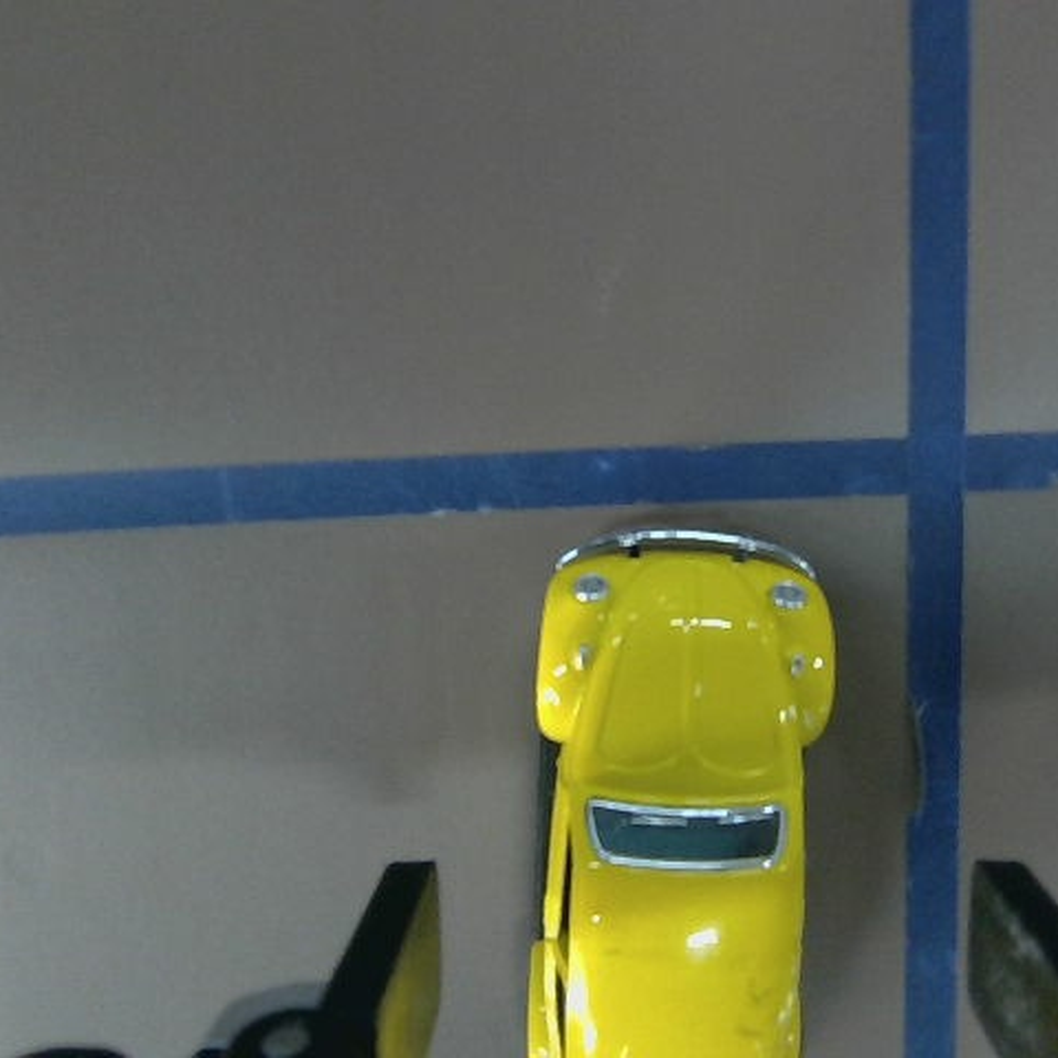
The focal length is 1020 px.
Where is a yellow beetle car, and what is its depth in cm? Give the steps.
Position in the image: (686, 660)
Edges: (551, 792), (800, 797)
Apparent size = sqrt((800 - 551)**2 + (797 - 792)**2) = 249 px
Actual size ~ 3.7 cm
Depth = focal length * actual size / apparent size = 1020 * 3.7 / 249 = 15.2 cm
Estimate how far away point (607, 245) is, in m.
0.170
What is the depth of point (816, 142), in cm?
16.8
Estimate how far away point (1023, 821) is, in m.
0.189
